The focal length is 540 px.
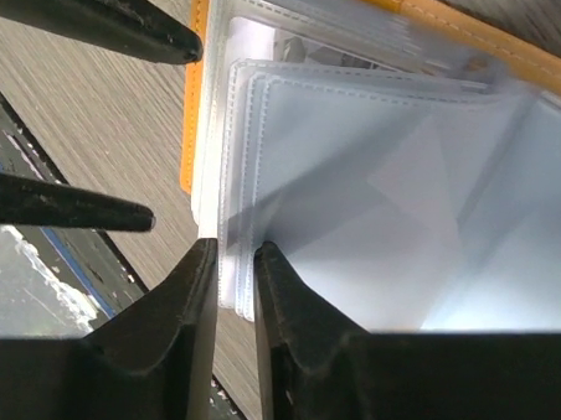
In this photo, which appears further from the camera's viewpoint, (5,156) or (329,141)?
(5,156)

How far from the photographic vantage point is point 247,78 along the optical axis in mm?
114

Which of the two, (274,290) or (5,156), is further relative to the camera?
(5,156)

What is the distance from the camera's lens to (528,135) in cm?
11.4

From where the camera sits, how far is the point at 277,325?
87 millimetres

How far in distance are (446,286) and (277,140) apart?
0.203 ft

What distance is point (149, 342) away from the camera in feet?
0.254

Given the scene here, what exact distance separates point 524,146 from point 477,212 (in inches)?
0.78

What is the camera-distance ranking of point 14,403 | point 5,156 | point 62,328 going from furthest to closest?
point 62,328 → point 5,156 → point 14,403

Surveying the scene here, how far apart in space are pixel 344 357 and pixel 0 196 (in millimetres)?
78

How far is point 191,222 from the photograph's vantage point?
23.2 cm

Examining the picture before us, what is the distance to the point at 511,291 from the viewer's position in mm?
135

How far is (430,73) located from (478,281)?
0.056 meters

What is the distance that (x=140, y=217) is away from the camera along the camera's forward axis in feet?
0.374

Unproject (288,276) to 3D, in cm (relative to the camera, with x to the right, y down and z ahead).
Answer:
(0.1, 1.4, 11.2)

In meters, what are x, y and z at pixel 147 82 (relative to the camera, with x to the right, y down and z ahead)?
(-0.050, -0.048, 0.197)

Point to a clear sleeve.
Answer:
(370,192)

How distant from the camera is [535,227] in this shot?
0.403 ft
